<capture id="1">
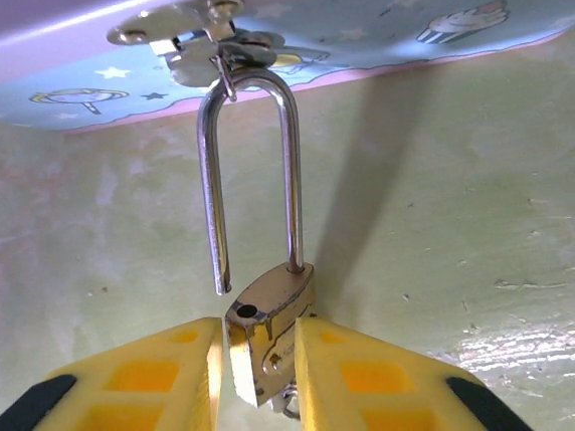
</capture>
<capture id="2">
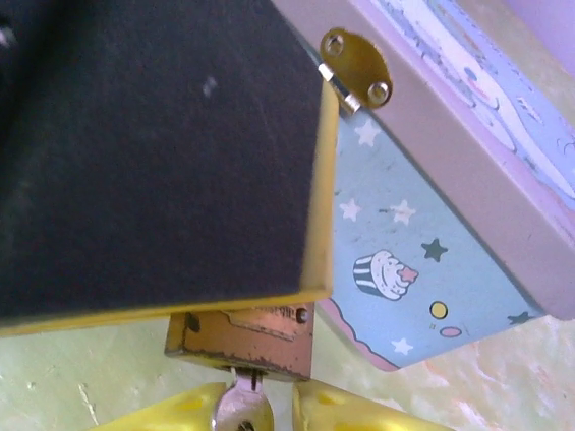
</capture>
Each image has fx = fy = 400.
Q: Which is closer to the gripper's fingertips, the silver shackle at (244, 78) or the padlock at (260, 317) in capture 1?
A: padlock
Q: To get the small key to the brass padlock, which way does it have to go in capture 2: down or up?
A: up
